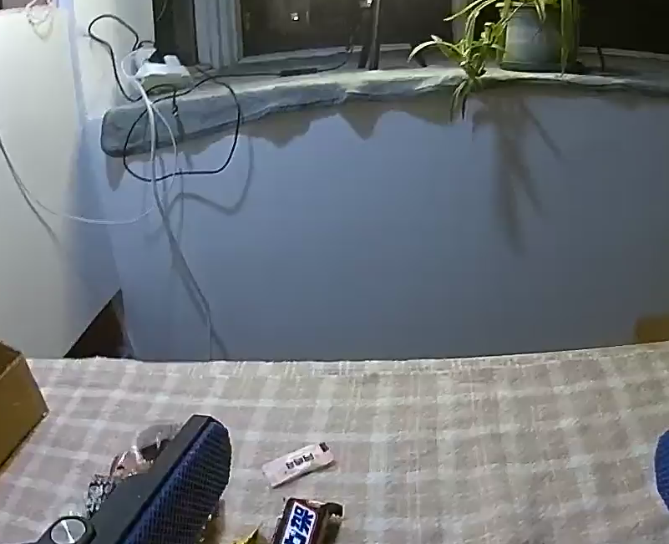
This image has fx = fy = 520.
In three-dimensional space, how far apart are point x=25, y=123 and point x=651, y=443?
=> Around 85.1 cm
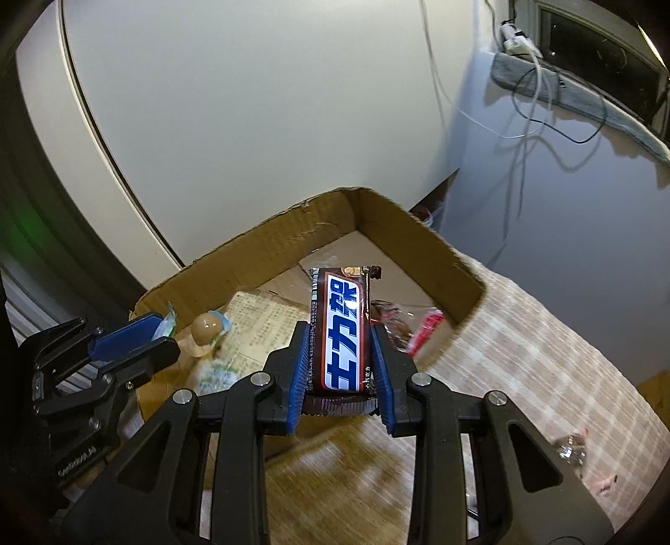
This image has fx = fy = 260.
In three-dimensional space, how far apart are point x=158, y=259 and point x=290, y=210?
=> Around 13.1 cm
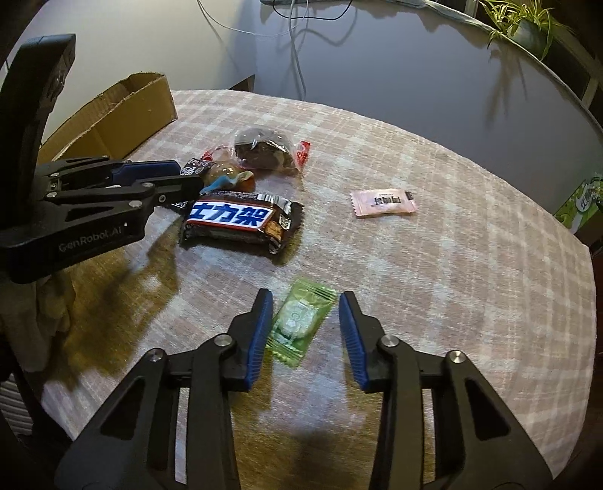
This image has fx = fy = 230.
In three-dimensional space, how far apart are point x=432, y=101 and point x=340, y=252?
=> Around 58.0 cm
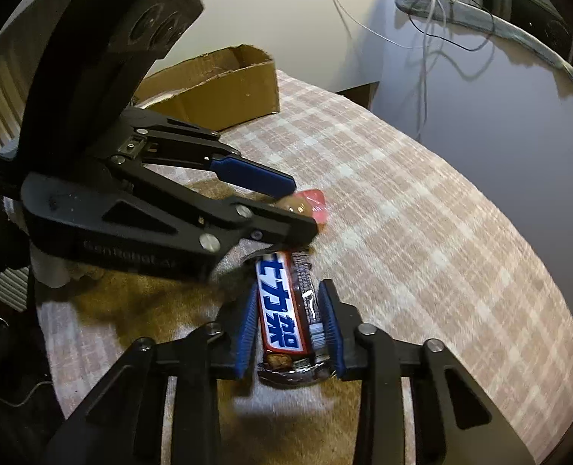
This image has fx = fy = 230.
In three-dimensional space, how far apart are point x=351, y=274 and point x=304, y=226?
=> Around 4.1 cm
